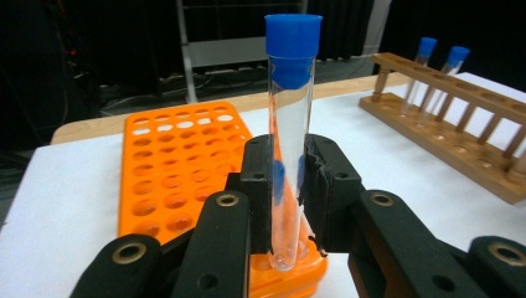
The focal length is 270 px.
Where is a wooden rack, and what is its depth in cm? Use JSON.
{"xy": [488, 164], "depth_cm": 30.6}
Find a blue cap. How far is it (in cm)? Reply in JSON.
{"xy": [459, 52], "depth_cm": 29.9}
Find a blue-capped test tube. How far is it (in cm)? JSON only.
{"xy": [293, 29], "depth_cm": 5.8}
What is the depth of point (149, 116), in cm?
30.8
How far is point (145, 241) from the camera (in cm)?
6.1
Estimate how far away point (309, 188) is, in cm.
8.8
